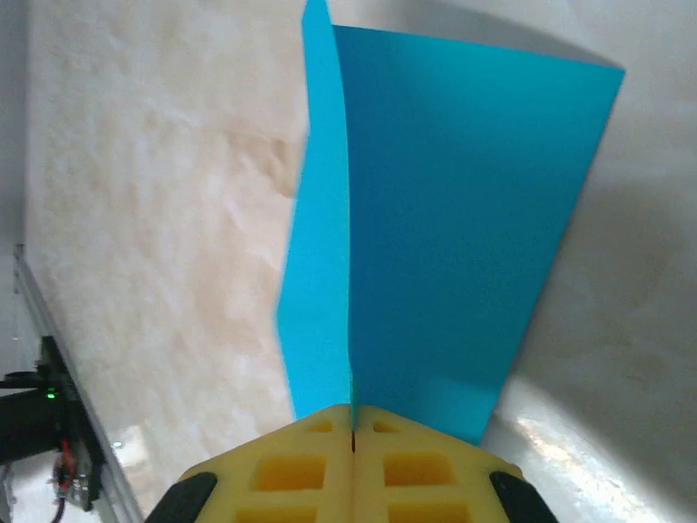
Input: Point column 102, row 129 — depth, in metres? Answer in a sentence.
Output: Relative to the camera, point column 102, row 129 sits at a depth of 0.319 m.
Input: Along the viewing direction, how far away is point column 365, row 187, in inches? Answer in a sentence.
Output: In camera coordinates, point column 365, row 187 has a depth of 4.0 in.
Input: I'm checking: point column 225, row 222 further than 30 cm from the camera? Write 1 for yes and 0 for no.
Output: 0
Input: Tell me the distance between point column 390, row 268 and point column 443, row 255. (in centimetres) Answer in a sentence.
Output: A straight line from point column 390, row 268 to point column 443, row 255 would be 1.3 cm long.
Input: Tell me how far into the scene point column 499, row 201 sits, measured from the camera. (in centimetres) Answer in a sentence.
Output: Point column 499, row 201 appears at a camera distance of 9.7 cm.
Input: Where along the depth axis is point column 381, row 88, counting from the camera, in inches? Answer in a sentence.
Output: Point column 381, row 88 has a depth from the camera of 3.9 in.
